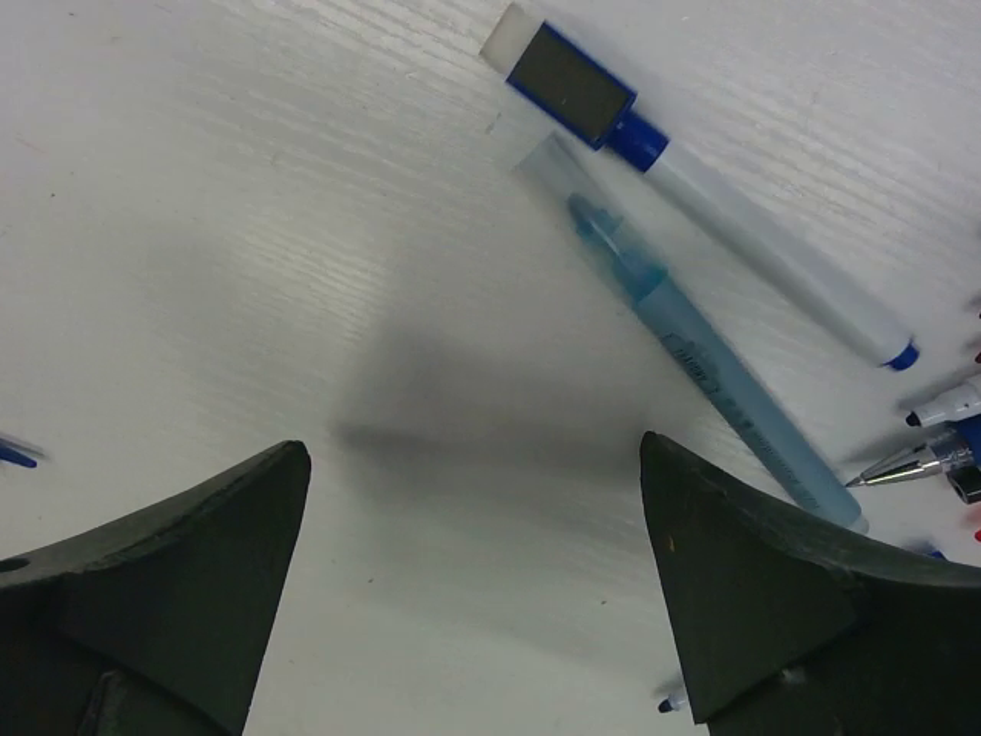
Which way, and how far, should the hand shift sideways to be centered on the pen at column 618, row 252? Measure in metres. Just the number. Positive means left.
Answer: -0.033
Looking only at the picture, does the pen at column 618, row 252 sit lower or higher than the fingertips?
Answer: Higher
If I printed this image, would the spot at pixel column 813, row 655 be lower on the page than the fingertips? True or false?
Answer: True
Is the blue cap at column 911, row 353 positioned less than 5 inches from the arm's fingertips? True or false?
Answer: True
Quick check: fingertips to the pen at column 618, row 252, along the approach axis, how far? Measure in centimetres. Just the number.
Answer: 2.5
